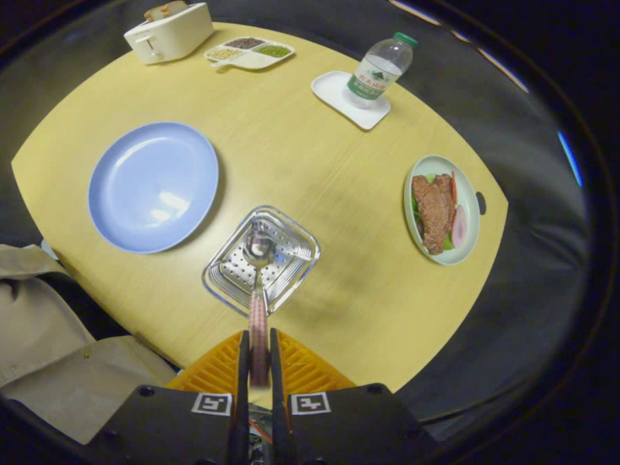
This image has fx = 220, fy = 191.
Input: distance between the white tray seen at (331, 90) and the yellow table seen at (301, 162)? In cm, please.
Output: 19.2 cm
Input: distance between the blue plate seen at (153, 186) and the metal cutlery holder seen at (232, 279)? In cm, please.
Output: 19.0 cm
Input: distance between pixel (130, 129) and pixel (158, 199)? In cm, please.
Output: 17.5 cm
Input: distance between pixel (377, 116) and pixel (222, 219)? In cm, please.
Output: 33.7 cm
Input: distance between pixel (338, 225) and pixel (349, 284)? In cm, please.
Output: 10.0 cm
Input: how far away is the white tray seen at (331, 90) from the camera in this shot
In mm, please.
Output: 332 mm
